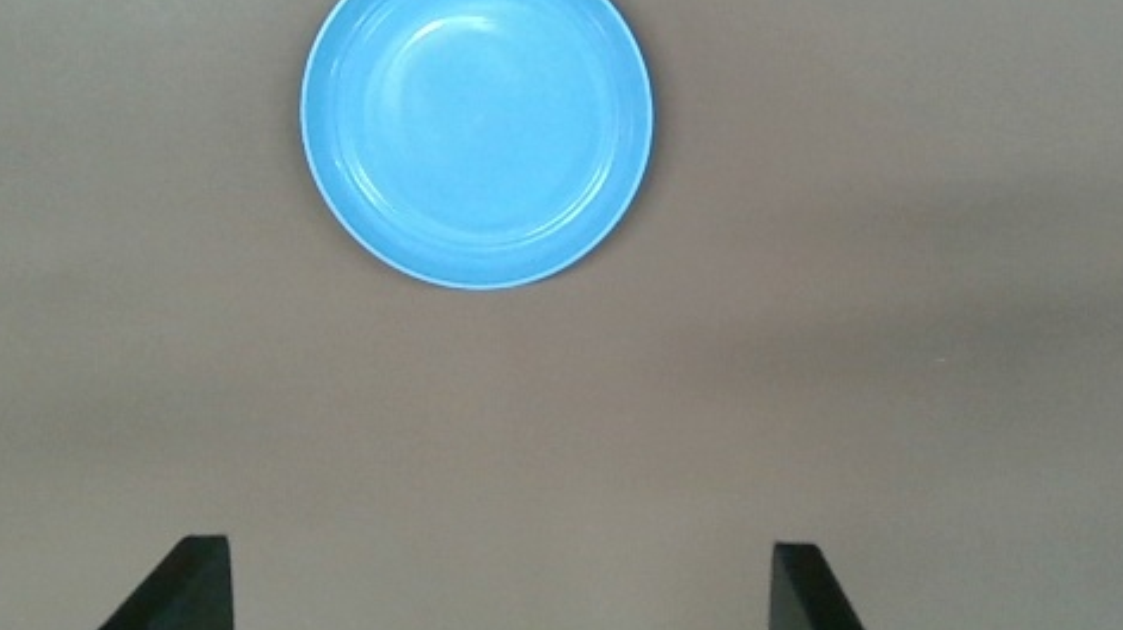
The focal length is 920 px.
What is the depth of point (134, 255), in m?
0.560
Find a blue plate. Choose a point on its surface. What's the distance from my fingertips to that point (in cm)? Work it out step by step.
Where the fingertips would meet: at (508, 560), depth ~ 16.4 cm
Blue plate: at (477, 103), depth ~ 53.8 cm
Ahead = object depth - fingertip depth = 53.8 - 16.4 = 37.4 cm
Right of the fingertips ~ -4.3 cm
Down from the fingertips ~ -13.1 cm
Distance = sqrt(ahead**2 + right**2 + down**2) = sqrt(37.4**2 + (-4.3)**2 + (-13.1)**2) = 39.9 cm
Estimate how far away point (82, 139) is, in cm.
54.6
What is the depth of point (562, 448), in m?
0.581
